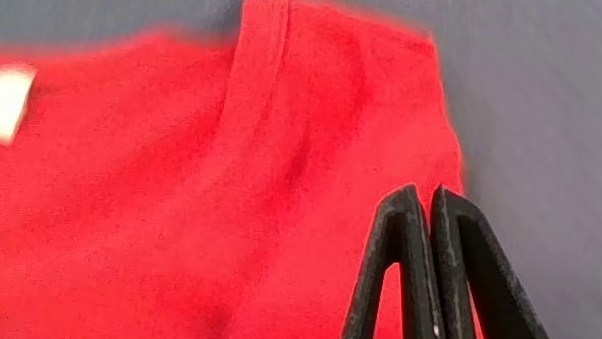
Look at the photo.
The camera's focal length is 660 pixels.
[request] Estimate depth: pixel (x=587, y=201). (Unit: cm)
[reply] Close to 22.1 cm.
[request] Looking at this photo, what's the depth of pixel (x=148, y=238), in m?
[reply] That's 0.218 m.
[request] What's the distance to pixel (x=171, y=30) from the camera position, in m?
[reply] I'd estimate 0.272 m.
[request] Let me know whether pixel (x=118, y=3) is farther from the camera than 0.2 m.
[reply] Yes
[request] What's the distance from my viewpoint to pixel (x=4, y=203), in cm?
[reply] It's about 24.6 cm away.
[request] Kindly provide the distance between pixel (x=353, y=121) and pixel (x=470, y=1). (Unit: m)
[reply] Best guess: 0.075 m.
